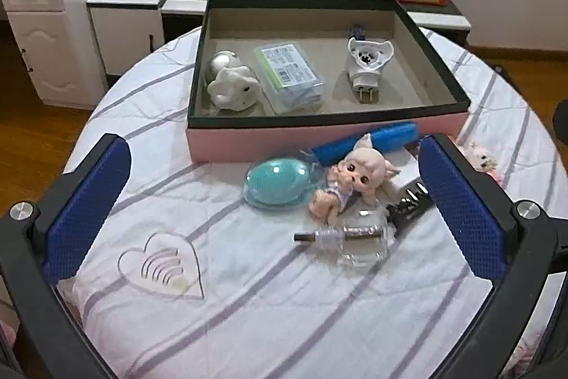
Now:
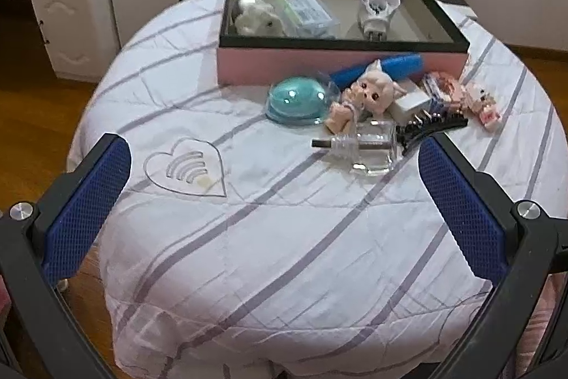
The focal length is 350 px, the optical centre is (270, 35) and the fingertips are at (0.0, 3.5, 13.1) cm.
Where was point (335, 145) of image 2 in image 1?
[319, 239]
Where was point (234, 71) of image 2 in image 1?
[208, 150]
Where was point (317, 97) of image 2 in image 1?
[299, 179]
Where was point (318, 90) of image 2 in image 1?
[301, 171]
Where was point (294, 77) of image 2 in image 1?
[273, 158]
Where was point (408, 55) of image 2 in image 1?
[401, 124]
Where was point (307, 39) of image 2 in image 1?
[287, 116]
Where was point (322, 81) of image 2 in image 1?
[305, 160]
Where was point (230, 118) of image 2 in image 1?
[205, 206]
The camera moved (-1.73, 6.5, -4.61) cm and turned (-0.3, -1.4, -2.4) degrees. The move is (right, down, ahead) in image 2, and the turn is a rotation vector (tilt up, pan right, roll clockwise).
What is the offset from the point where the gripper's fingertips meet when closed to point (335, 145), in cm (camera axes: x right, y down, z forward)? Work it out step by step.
In image 1: (319, 239)
Lens distortion: too large to triangulate
Depth by eye: about 27.8 cm
Right of the camera: about 5.4 cm
Down from the camera: about 9.2 cm
Offset = (right, down, depth) - fingertips = (5.4, 9.2, 27.8) - (0.0, 3.5, 13.1) = (5.4, 5.7, 14.7) cm
Between the fingers? no
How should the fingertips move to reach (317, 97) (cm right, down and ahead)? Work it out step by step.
In image 1: (299, 179)
Lens distortion: too large to triangulate
Depth by eye: about 32.0 cm
Right of the camera = (x - centre x) * depth / focal length = (317 - 270) * 32.0 / 350 = 4.3 cm
Down from the camera = (y - centre y) * depth / focal length = (97 - 35) * 32.0 / 350 = 5.7 cm
Offset = (right, down, depth) - fingertips = (4.3, 5.7, 32.0) - (0.0, 3.5, 13.1) = (4.3, 2.2, 18.9) cm
Between the fingers? no
